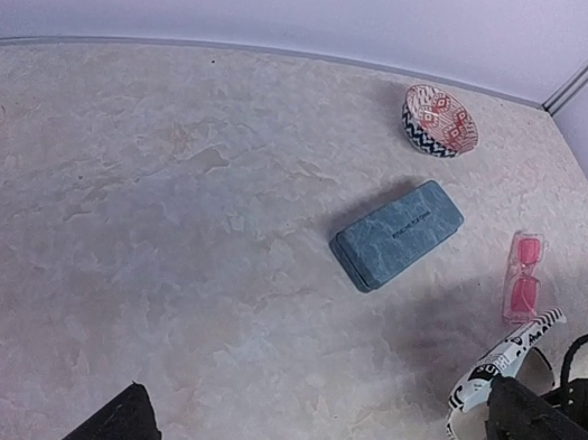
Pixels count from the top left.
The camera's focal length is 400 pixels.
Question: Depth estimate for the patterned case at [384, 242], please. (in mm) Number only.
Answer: 386

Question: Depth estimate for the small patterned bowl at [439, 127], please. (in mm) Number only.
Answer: 552

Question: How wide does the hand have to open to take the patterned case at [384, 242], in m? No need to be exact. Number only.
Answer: 0.06

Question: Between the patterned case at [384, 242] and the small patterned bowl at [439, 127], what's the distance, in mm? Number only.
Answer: 253

